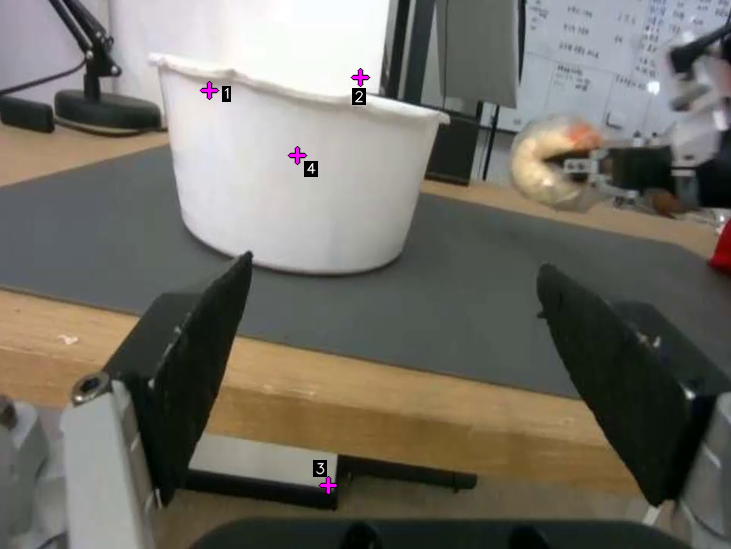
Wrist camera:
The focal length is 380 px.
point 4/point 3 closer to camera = point 4
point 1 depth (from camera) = 22.1 cm
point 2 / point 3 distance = 90.4 cm
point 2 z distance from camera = 76.1 cm
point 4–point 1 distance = 5.9 cm
